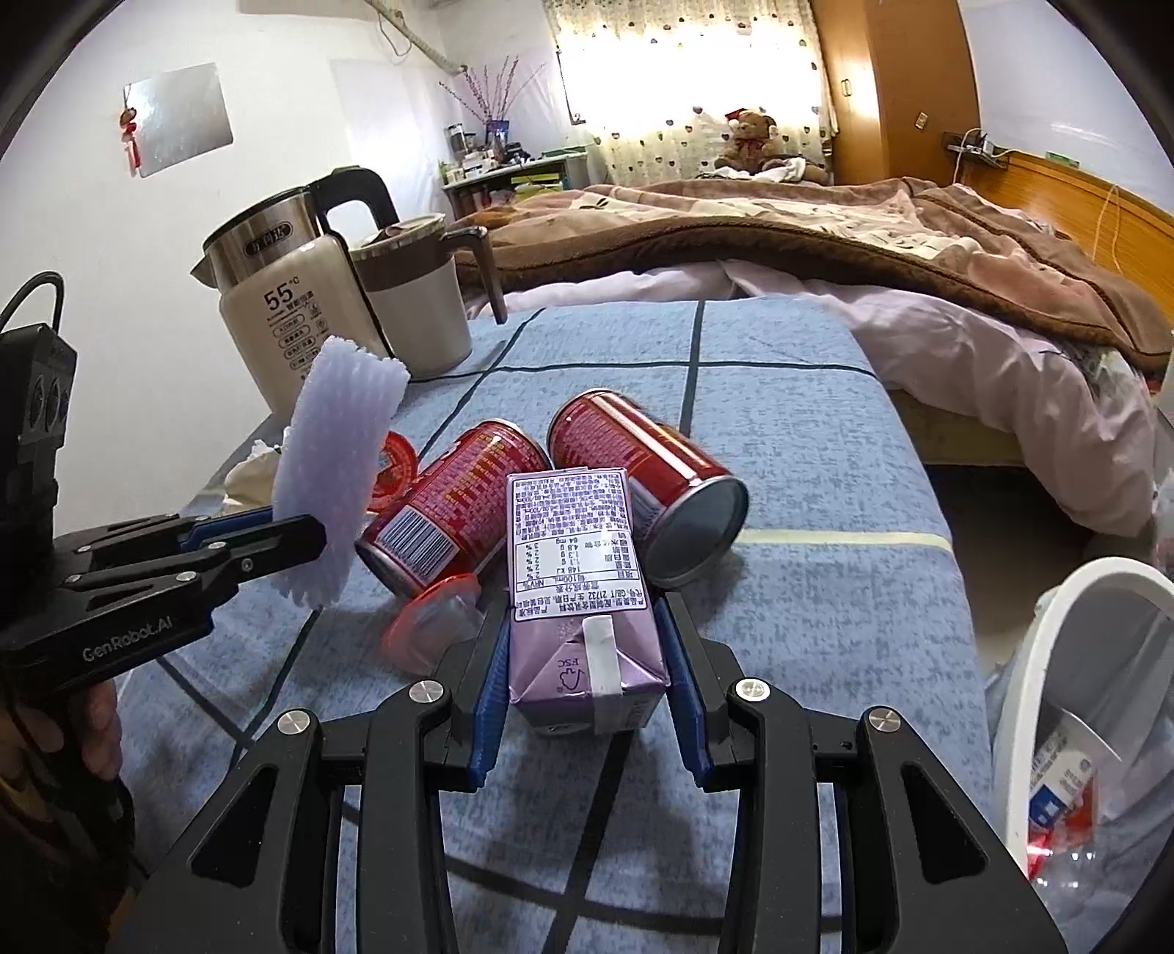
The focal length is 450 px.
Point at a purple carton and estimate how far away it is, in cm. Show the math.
Location: (585, 643)
Opposite edges: (511, 602), (649, 600)
Size in pixels = sqrt((649 - 511)^2 + (602 - 600)^2) = 138 px
Actual size ≈ 3.3 cm
Distance = focal length * actual size / size in pixels = 450 * 3.3 / 138 = 10.8 cm
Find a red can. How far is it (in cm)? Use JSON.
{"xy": [690, 508], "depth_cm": 15.0}
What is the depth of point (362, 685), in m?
0.17
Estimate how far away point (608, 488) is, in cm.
12.8
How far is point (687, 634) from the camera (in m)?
0.10
